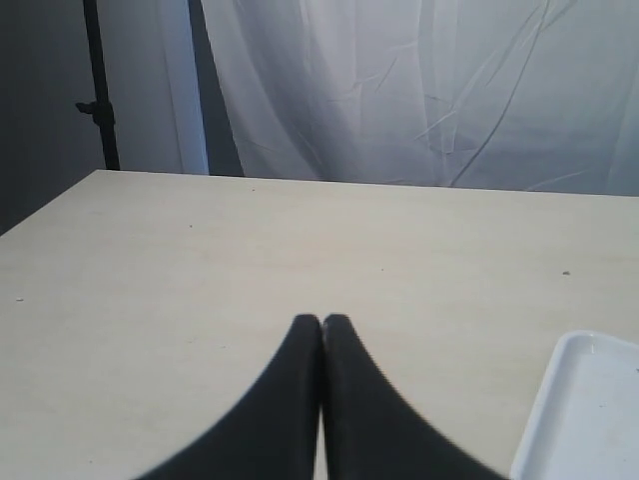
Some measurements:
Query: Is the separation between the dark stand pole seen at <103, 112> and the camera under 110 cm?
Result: Yes
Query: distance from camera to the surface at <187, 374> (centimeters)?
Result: 37.5 cm
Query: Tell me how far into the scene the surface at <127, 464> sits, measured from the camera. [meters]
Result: 0.309 m
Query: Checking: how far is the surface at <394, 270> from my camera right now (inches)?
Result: 19.6 in
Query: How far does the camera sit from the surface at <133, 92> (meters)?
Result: 1.048 m
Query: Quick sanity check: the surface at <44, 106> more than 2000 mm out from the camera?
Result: No
